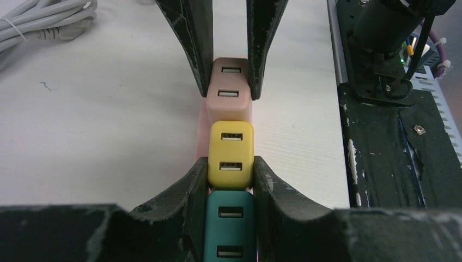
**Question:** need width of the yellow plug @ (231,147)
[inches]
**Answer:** approx. 1.0 inches

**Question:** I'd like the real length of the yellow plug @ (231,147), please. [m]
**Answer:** approx. 0.039 metres

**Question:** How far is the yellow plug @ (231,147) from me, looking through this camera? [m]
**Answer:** approx. 0.132 metres

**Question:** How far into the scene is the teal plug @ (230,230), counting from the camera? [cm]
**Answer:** approx. 11.1 centimetres

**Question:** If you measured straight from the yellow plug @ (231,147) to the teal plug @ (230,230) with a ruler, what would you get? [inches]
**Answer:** approx. 1.7 inches

